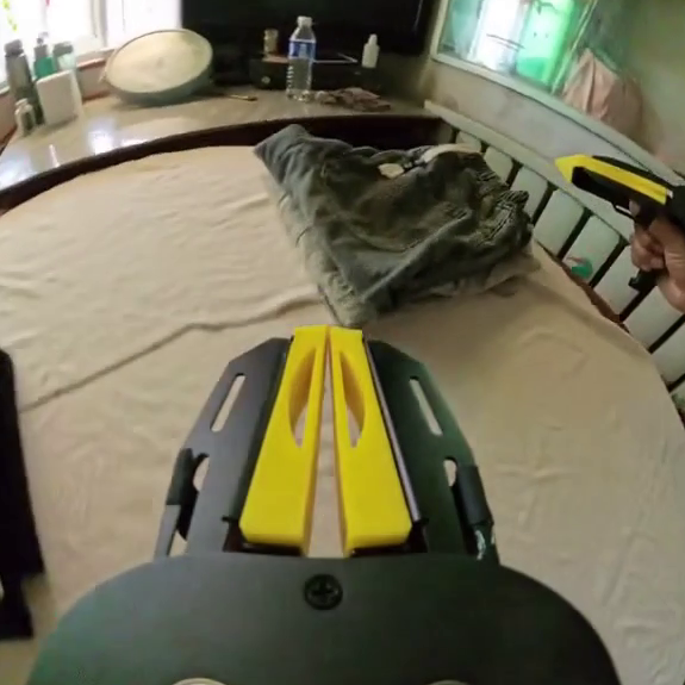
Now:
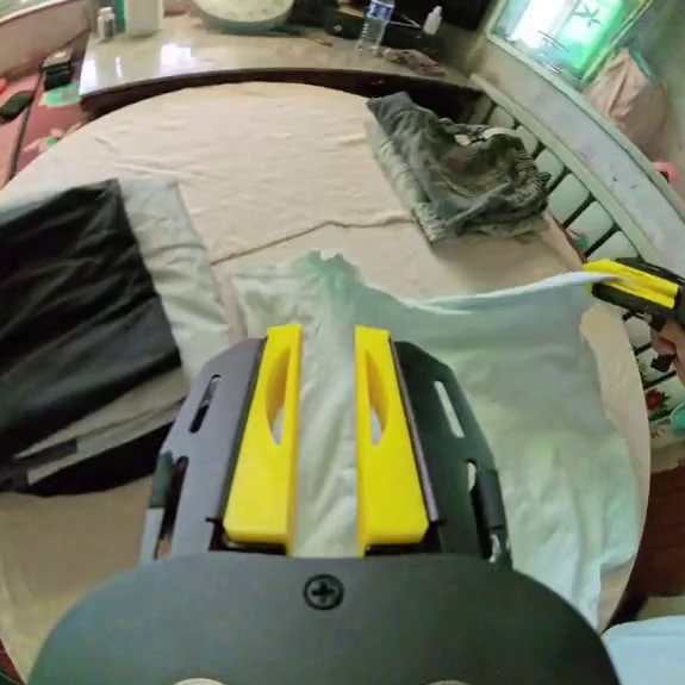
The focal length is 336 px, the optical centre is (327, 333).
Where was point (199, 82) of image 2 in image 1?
[96, 166]
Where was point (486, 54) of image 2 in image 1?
[437, 76]
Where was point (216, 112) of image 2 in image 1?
[97, 198]
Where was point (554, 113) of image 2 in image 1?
[524, 124]
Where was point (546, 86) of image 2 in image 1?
[509, 95]
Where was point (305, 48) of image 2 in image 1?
[224, 107]
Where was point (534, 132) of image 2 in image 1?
[506, 152]
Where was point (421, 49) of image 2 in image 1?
[361, 85]
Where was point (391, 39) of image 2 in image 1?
[325, 81]
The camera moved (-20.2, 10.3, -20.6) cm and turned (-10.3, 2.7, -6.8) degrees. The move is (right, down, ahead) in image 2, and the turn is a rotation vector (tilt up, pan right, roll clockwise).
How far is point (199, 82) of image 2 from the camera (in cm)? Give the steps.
Same point in image 1: (96, 166)
Lens distortion: too large to triangulate
Depth ~ 77.4 cm
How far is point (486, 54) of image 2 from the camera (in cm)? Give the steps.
Same point in image 1: (437, 76)
Lens distortion: too large to triangulate
Depth ~ 117.0 cm
